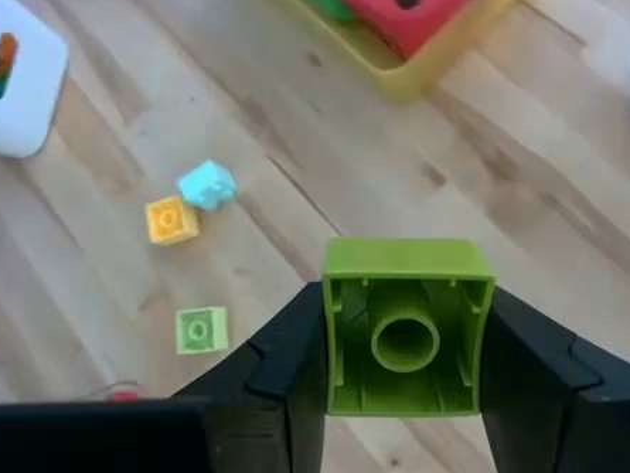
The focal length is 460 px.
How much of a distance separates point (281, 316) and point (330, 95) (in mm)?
318

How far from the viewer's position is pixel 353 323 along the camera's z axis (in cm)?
9.5

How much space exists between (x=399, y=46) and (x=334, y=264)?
0.830 ft

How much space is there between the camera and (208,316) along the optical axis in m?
0.355

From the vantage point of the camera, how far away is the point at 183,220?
14.70 inches

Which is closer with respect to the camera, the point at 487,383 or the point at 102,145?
the point at 487,383

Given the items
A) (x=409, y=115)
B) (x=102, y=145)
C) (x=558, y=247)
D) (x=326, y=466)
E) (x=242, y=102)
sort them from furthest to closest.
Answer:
(x=102, y=145)
(x=242, y=102)
(x=409, y=115)
(x=326, y=466)
(x=558, y=247)

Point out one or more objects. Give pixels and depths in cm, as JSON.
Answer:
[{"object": "green block", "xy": [405, 340], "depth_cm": 9.4}]

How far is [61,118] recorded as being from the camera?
0.456m

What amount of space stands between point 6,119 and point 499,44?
0.408 metres

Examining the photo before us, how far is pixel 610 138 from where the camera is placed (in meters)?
0.305

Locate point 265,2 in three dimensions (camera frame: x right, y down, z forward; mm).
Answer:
(-43, -208, 411)

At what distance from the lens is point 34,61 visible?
1.388 ft

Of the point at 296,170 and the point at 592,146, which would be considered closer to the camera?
the point at 592,146

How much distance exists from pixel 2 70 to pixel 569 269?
0.483 metres

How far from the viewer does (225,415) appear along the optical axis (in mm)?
41

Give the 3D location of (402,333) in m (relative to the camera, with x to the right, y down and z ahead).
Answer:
(0.018, 0.020, 0.094)

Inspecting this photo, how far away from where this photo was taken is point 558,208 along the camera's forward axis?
0.309 meters
